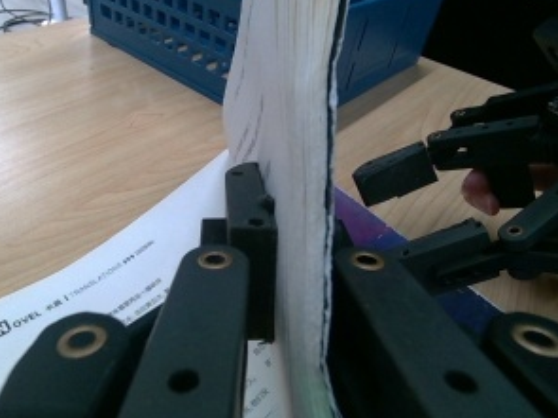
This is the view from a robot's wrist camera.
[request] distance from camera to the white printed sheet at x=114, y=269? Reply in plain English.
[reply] In this image, the depth of the white printed sheet at x=114, y=269 is roughly 19.8 cm.
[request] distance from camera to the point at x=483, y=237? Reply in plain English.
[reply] In this image, the depth of the point at x=483, y=237 is roughly 15.7 cm.
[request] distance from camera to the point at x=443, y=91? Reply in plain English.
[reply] In this image, the depth of the point at x=443, y=91 is roughly 42.5 cm.
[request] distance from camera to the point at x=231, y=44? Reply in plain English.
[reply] In this image, the depth of the point at x=231, y=44 is roughly 30.5 cm.
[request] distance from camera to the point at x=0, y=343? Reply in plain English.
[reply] In this image, the depth of the point at x=0, y=343 is roughly 16.1 cm.
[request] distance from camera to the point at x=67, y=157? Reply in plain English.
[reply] In this image, the depth of the point at x=67, y=157 is roughly 25.7 cm.
